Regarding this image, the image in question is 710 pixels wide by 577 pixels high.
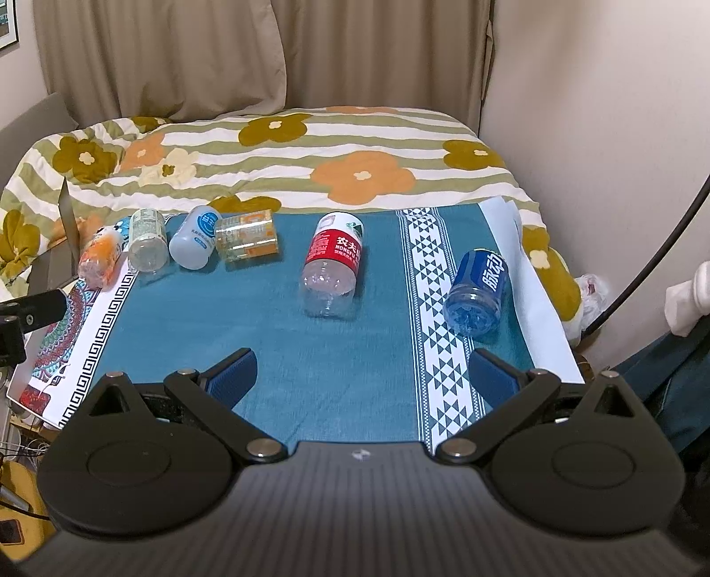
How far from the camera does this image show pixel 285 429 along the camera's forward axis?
0.284 metres

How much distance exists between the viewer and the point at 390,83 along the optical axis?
133.5cm

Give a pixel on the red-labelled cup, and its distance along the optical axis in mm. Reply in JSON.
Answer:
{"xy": [334, 264], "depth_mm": 356}

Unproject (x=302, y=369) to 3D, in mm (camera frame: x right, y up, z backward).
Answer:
(-60, -100, -332)

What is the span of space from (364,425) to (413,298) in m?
0.168

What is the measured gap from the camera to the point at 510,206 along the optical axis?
0.485 meters

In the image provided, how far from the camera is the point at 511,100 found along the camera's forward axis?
1066 millimetres

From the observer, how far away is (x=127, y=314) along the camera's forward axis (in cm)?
36.7

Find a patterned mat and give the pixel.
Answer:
[67, 337]

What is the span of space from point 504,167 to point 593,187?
0.306m

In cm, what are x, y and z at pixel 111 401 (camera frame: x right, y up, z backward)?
(-7.1, -3.7, -6.9)

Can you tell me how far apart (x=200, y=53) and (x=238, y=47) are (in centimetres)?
19.0

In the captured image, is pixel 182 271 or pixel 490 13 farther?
pixel 490 13

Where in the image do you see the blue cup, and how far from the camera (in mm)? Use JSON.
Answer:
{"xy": [478, 284], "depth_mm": 331}

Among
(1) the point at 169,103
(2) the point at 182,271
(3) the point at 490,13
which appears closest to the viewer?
(2) the point at 182,271

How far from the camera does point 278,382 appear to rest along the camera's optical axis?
12.61 inches

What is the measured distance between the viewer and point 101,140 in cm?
107.2

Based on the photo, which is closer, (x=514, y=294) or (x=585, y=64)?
(x=514, y=294)

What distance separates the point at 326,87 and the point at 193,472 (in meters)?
1.564

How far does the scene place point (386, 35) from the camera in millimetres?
1164
